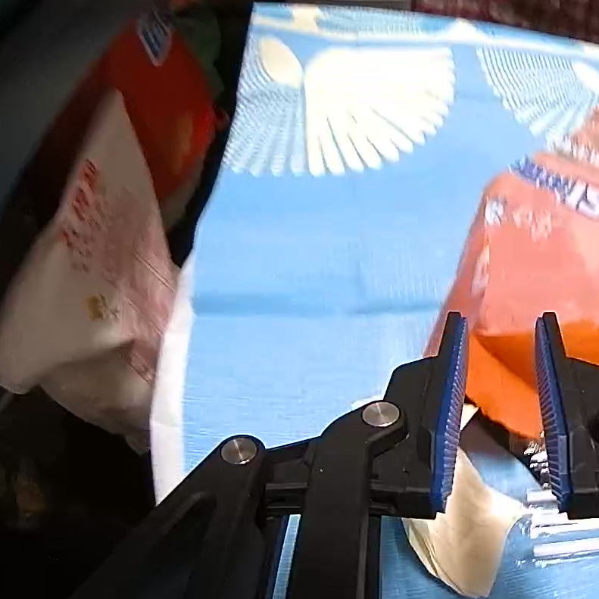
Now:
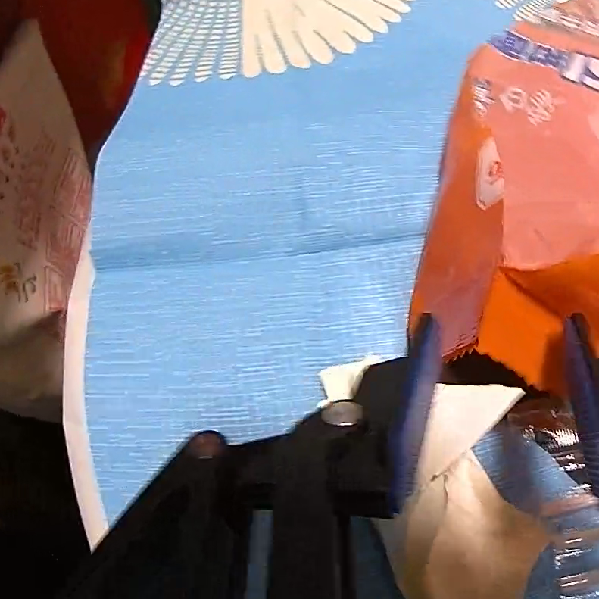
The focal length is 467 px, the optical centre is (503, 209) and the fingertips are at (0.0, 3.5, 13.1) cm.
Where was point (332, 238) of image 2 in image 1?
[380, 305]
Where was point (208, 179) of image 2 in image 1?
[282, 253]
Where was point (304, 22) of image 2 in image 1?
[357, 129]
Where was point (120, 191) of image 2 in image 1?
[214, 255]
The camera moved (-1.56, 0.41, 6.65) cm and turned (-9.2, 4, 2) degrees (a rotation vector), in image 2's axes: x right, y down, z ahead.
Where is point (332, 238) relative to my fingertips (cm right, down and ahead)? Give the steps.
In image 1: (380, 305)
Lens distortion: too large to triangulate
Estimated depth ≈ 17.0 cm
Right of the camera ≈ -6.5 cm
Down from the camera ≈ 1.1 cm
From the fingertips = (right, down, depth) − fingertips = (-6.5, 1.1, 17.0) − (0.0, 3.5, 13.1) = (-6.5, -2.4, 3.9) cm
Between the fingers? no
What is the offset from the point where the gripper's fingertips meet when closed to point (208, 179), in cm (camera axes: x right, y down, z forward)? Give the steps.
In image 1: (282, 253)
Lens distortion: too large to triangulate
Estimated depth ≈ 16.1 cm
Right of the camera ≈ -11.9 cm
Down from the camera ≈ -1.2 cm
From the fingertips = (right, down, depth) − fingertips = (-11.9, -1.2, 16.1) − (0.0, 3.5, 13.1) = (-11.9, -4.7, 3.0) cm
Between the fingers? no
